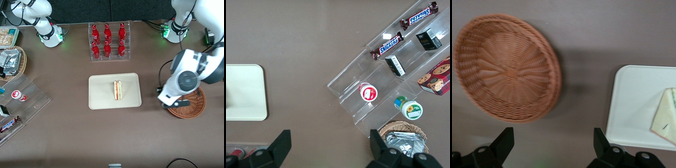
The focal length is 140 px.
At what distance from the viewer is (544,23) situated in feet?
1.112

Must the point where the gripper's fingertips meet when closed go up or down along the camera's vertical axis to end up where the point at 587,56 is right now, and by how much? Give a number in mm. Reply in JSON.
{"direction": "up", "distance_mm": 130}

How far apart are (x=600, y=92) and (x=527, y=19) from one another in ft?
0.908

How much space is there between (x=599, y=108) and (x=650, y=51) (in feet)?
0.669

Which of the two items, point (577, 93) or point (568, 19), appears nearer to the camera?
point (568, 19)

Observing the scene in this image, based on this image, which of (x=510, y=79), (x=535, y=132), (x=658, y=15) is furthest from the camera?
(x=535, y=132)

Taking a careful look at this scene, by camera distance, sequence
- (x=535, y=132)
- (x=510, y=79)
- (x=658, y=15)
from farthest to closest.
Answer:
(x=535, y=132)
(x=510, y=79)
(x=658, y=15)

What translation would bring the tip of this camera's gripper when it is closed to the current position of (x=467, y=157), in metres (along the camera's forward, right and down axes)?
(-0.061, -0.062, 0.002)

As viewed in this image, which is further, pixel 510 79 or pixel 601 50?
pixel 510 79

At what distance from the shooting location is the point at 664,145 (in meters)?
0.428

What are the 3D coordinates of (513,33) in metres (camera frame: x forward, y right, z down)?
(0.347, -0.131, -0.134)

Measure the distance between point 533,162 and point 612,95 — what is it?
412 millimetres

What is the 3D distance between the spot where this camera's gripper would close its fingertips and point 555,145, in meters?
0.367

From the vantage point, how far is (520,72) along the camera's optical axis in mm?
386

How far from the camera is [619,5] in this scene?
0.305m

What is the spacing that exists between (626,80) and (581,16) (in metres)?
0.203

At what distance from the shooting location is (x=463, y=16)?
359 millimetres

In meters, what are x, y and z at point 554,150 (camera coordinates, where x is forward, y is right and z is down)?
(0.501, -0.037, 0.239)

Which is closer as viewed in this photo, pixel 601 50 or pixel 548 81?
pixel 601 50

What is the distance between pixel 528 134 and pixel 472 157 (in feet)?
1.360

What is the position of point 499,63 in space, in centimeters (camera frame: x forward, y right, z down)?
(38.8, -18.9, -6.4)

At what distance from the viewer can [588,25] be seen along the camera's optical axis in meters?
0.329

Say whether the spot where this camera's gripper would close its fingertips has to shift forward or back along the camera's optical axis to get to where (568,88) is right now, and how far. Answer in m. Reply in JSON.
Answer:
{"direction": "forward", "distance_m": 0.235}

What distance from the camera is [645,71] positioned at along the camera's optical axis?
0.351 meters

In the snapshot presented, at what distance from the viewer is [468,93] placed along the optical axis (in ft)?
1.275

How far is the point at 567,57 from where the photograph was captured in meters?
0.365

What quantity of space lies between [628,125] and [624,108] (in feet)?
0.216
